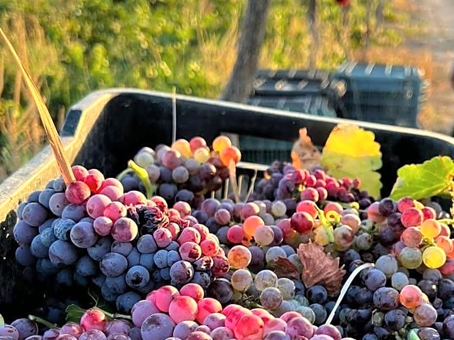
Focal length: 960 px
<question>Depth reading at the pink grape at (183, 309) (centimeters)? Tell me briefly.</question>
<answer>Depth: 56.7 cm.</answer>
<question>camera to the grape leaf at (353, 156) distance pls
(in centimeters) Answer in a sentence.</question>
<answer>It's 87.0 cm away.</answer>
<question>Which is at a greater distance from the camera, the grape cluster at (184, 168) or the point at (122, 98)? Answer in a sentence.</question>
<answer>That would be the point at (122, 98).</answer>
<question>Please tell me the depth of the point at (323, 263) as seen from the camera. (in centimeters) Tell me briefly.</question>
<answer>Somewhere near 66.3 cm.</answer>
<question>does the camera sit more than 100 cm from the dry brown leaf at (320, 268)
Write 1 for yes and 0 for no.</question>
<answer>0</answer>
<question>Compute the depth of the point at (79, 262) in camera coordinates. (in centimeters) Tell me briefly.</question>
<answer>63.4 cm.</answer>
